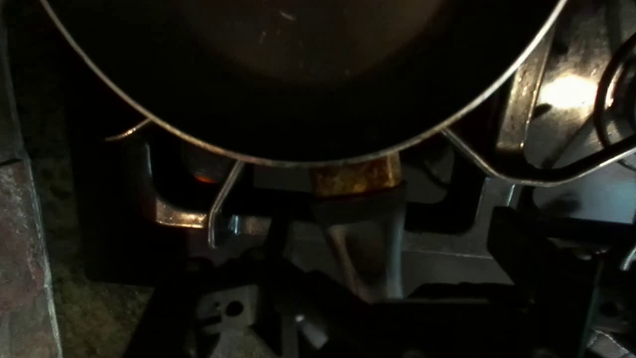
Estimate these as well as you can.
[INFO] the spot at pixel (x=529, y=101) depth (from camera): 20.2 cm
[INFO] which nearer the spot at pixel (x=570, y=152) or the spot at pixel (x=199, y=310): the spot at pixel (x=199, y=310)
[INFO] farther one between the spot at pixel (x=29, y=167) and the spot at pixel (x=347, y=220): the spot at pixel (x=29, y=167)
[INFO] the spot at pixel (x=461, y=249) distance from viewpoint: 23.2 cm
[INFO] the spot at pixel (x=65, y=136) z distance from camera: 24.8 cm
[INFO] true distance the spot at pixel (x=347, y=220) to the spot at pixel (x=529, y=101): 12.9 cm
